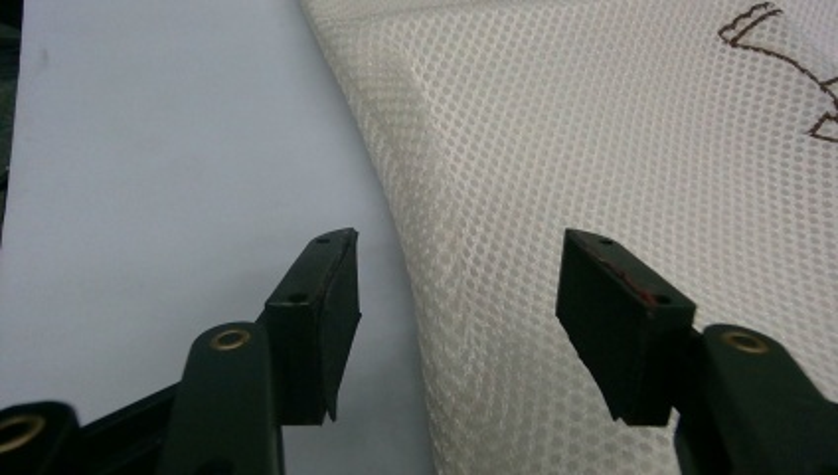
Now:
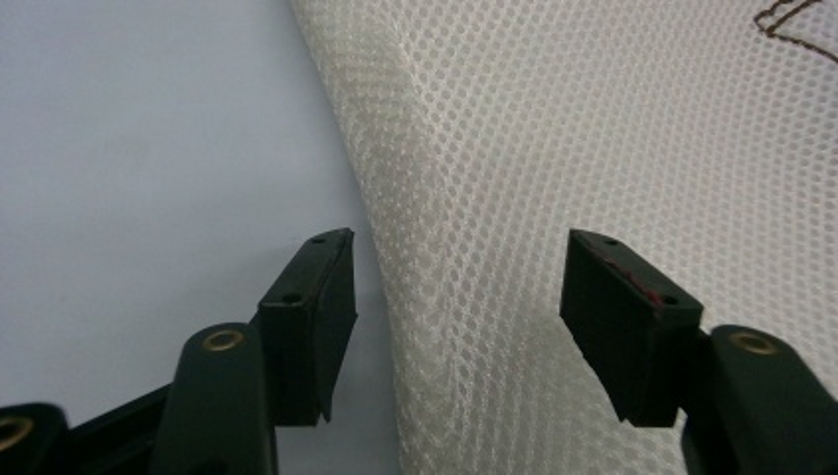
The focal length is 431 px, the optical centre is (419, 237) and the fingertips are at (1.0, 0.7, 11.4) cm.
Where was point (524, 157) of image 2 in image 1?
[522, 156]
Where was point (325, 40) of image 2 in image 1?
[349, 68]
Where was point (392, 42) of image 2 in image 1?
[405, 66]
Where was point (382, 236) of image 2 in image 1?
[407, 242]
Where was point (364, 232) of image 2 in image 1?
[392, 241]
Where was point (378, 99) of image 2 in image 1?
[395, 112]
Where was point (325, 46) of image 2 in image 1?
[349, 73]
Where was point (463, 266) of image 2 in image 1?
[478, 266]
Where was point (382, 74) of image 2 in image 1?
[398, 91]
